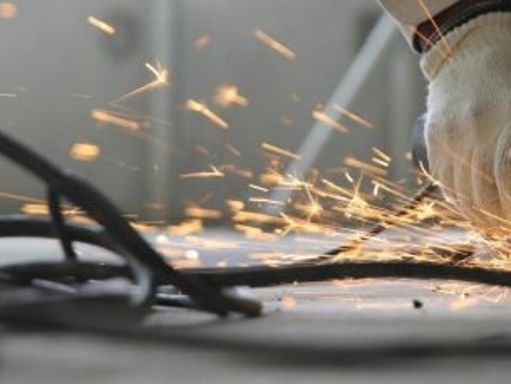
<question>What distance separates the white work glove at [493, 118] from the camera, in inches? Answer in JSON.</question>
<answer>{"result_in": 43.8}</answer>
